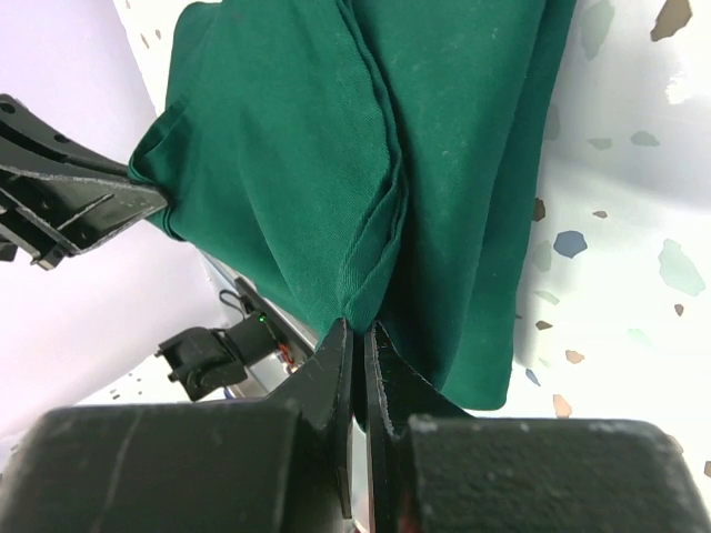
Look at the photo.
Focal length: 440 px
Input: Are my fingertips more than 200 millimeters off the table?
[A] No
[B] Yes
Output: A
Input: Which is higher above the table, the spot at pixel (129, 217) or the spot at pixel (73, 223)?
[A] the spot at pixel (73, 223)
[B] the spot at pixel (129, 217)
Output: A
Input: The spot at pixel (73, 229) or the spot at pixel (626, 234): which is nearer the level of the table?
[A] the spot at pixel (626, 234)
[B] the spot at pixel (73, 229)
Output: A
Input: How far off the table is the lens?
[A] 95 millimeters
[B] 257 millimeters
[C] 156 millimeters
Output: C
